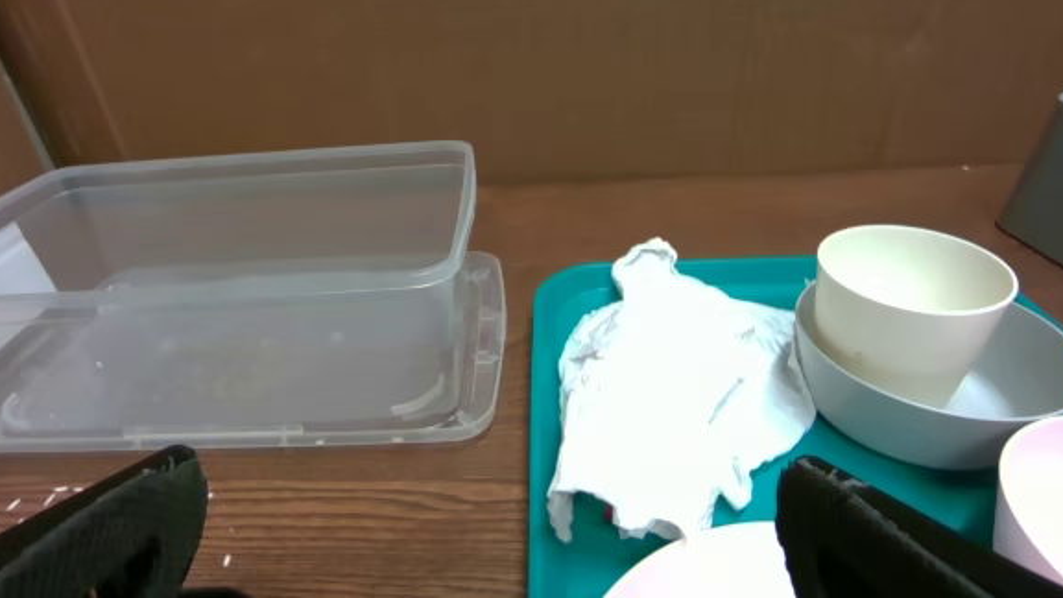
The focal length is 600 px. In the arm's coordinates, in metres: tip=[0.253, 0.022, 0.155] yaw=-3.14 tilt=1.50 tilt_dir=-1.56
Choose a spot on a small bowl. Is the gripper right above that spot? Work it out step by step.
Small bowl: pixel (1019, 388)
Going straight down, the gripper lands: below the picture
Gap right in the picture ~ 0.254 m
Gap up in the picture ~ 0.164 m
Picture right, in the arm's axes = (cos(yaw), sin(yaw)) = (cos(-3.14), sin(-3.14)) = (-1.000, -0.002)
Picture up, in the arm's axes = (-sin(yaw), cos(yaw)) = (0.002, -1.000)
Move = gap right * picture right + gap up * picture up = 0.254 * (-1.000, -0.002) + 0.164 * (0.002, -1.000) = (-0.254, -0.165) m
Target = tip + move = (0.253, 0.022) + (-0.254, -0.165) = (-0.001, -0.143) m
Length of the move = sqrt((-0.254)**2 + (-0.165)**2) = 0.303 m
Lined up (within 0.02 m)? 0.303 >= 0.02, so no
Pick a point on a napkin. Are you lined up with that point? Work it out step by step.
Napkin: pixel (687, 403)
Going straight down, the gripper lands: below the picture
Gap right in the picture ~ 0.089 m
Gap up in the picture ~ 0.164 m
Picture right, in the arm's axes = (cos(yaw), sin(yaw)) = (cos(-3.14), sin(-3.14)) = (-1.000, -0.002)
Picture up, in the arm's axes = (-sin(yaw), cos(yaw)) = (0.002, -1.000)
Move = gap right * picture right + gap up * picture up = 0.089 * (-1.000, -0.002) + 0.164 * (0.002, -1.000) = (-0.089, -0.164) m
Target = tip + move = (0.253, 0.022) + (-0.089, -0.164) = (0.164, -0.142) m
Length of the move = sqrt((-0.089)**2 + (-0.164)**2) = 0.187 m
Lined up (within 0.02 m)? 0.187 >= 0.02, so no
